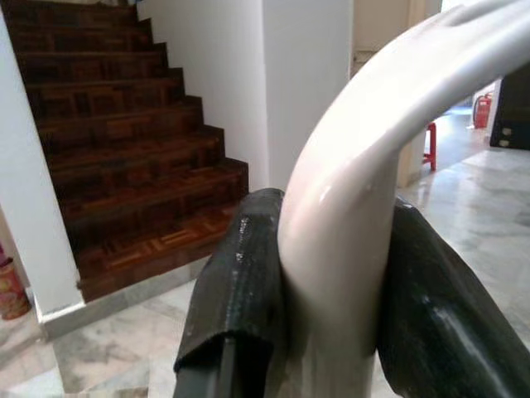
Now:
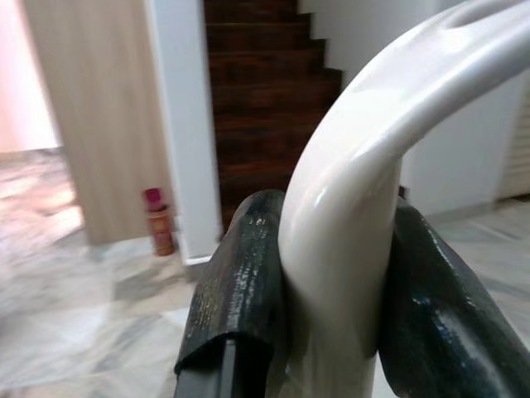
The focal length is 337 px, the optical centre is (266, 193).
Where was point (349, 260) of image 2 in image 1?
on the gripper
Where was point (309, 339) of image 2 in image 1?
on the gripper
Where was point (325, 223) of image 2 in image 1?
moved
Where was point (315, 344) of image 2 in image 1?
on the gripper
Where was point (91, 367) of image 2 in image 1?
out of view
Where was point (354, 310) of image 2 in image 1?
on the gripper
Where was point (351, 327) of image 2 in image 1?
on the gripper
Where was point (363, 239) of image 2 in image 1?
on the gripper
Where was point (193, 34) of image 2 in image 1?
[6, 67]
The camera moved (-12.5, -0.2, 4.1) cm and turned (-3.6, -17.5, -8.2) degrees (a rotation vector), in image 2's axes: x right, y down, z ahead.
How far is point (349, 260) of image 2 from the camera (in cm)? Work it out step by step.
Match in image 1: it moves with the camera, so can't triangulate
Depth: about 5.6 cm
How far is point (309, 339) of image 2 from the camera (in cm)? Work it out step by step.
Match in image 1: it moves with the camera, so can't triangulate
Depth: about 6.4 cm
